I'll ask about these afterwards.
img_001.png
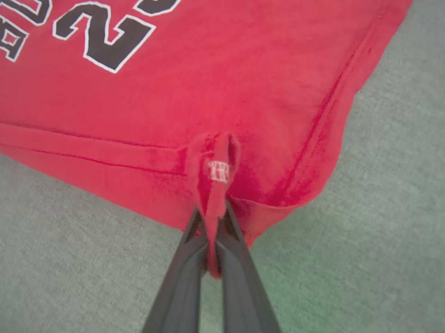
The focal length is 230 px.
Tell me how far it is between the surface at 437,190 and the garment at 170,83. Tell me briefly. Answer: Close to 0.167 m.
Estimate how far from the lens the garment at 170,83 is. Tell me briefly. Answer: Around 0.142 m.
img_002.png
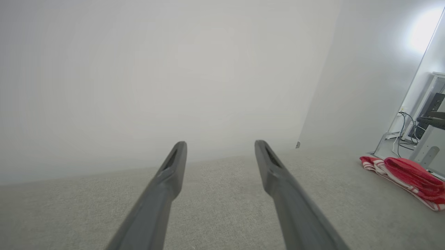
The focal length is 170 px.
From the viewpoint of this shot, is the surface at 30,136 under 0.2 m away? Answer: no
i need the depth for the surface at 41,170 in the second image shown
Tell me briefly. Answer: 0.359 m, roughly.
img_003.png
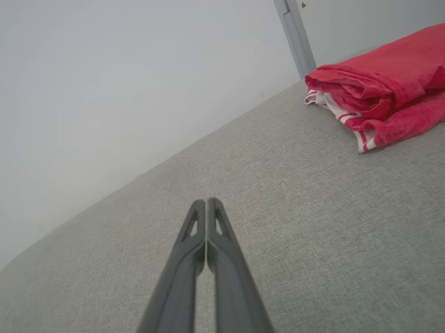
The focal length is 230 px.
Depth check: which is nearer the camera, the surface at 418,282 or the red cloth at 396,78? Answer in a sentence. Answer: The surface at 418,282 is closer.
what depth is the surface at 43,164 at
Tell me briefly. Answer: Looks like 0.574 m.
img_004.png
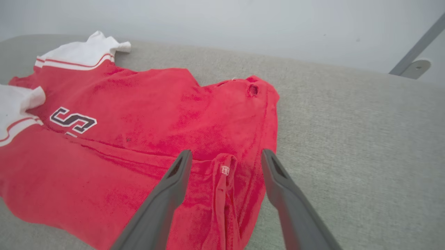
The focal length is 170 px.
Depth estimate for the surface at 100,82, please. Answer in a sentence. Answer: That's 0.236 m.
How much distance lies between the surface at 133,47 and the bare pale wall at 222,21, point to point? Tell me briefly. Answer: Roughly 0.210 m in a straight line.
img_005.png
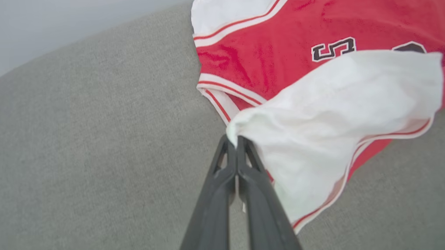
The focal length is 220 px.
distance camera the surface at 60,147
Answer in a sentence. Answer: It's 0.277 m away.
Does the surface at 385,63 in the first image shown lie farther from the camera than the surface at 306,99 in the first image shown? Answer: yes
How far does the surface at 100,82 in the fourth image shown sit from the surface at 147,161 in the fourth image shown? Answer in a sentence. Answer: It comes to 0.146 m.
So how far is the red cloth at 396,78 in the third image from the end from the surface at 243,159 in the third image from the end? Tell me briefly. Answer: About 0.171 m.
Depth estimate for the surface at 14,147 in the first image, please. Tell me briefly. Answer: 0.142 m, roughly.
